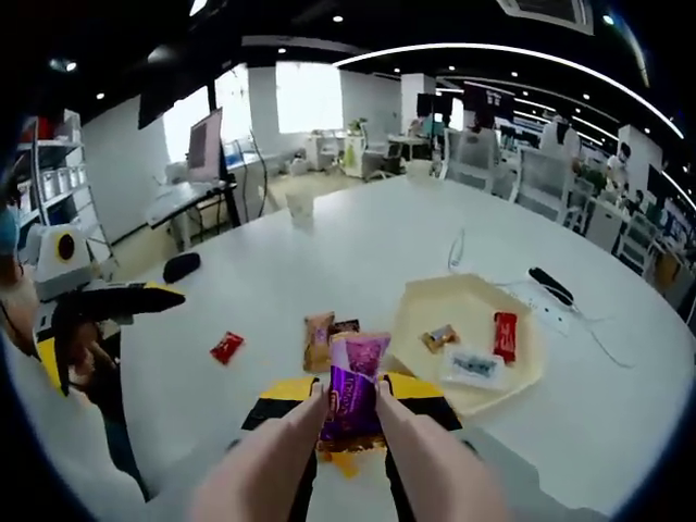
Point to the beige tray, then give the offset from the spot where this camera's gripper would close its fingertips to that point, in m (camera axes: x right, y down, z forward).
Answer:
(419,294), offset (0.083, -0.020, 0.185)

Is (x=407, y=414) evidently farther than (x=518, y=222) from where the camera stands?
No

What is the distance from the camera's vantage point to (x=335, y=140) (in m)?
3.955

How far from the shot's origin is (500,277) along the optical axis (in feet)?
1.186

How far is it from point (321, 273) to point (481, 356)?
279 millimetres

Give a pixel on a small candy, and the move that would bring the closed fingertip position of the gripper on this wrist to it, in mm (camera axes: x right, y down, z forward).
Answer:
(440, 337), offset (98, 29, 131)

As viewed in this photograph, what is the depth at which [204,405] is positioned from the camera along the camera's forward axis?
0.629 ft

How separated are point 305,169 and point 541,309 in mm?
4719

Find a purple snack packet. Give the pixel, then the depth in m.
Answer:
(355, 392), 0.104 m

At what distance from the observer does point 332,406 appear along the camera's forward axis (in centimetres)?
10.1

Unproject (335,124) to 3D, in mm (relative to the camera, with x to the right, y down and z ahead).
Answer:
(-392, -3420, 4673)

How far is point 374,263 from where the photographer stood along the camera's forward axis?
41.0cm

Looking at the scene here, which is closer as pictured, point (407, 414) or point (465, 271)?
point (407, 414)

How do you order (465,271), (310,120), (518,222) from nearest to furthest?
(465,271)
(518,222)
(310,120)

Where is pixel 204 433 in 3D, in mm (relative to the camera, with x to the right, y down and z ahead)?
(-160, 179, 163)

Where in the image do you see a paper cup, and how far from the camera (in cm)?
(301,207), 52.8 cm

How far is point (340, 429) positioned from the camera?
0.094 meters

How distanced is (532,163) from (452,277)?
1568mm

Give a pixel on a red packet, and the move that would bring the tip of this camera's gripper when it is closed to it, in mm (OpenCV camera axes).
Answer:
(506,335), offset (188, 31, 113)

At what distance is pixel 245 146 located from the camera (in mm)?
3711

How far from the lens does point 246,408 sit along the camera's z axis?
0.649 feet

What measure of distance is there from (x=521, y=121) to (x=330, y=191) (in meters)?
5.766

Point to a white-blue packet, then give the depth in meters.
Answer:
[473, 364], 0.217 meters
